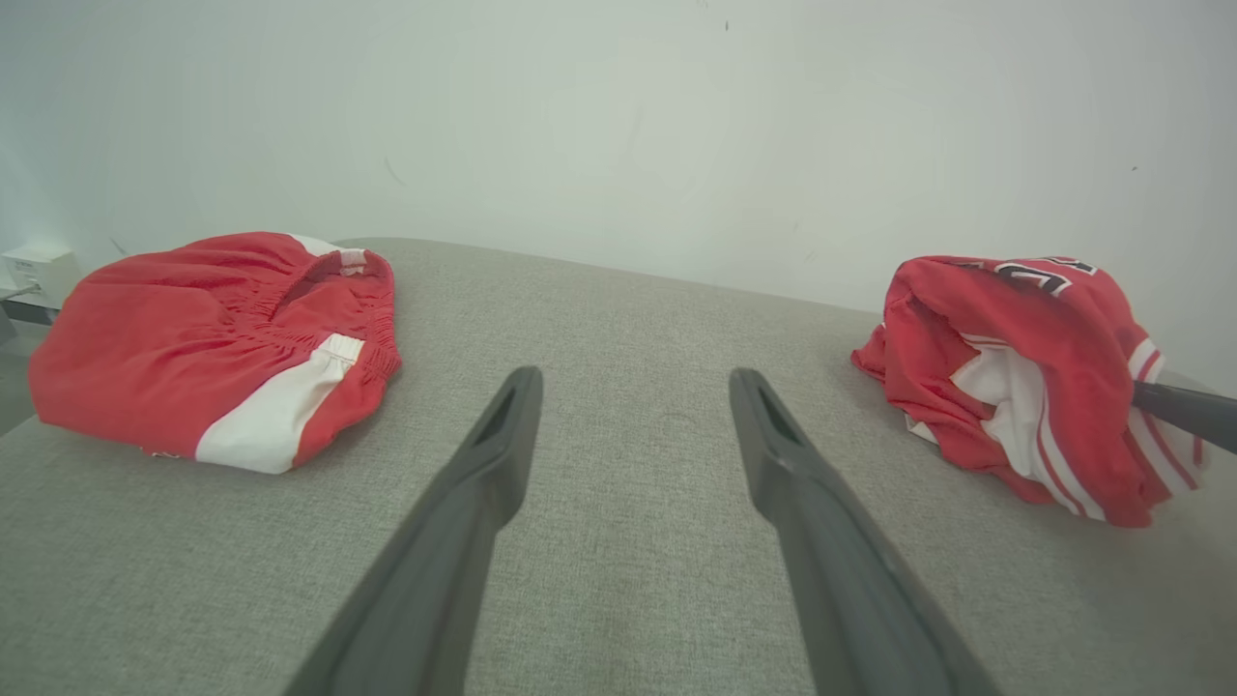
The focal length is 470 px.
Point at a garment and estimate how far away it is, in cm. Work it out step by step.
Pixel: (1016, 358)
Opposite edges: (997, 475), (1100, 269)
Size in pixels = √((1100 − 997)² + (475 − 269)²) = 230 px
Real size ≈ 12.7 cm
Depth = focal length × real size ÷ size in pixels = 470 × 12.7 ÷ 230 = 26.0 cm
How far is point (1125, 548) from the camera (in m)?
0.25
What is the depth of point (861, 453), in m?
0.28
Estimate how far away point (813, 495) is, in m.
0.07
